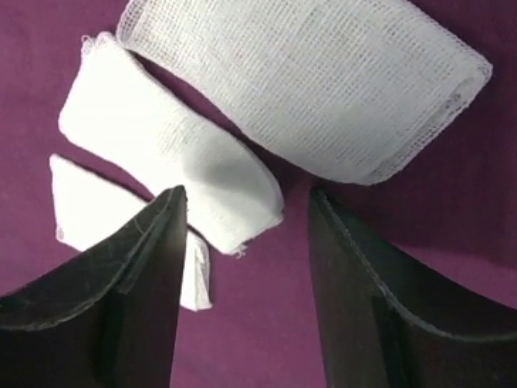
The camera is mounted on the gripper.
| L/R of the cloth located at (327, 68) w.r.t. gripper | Right. |
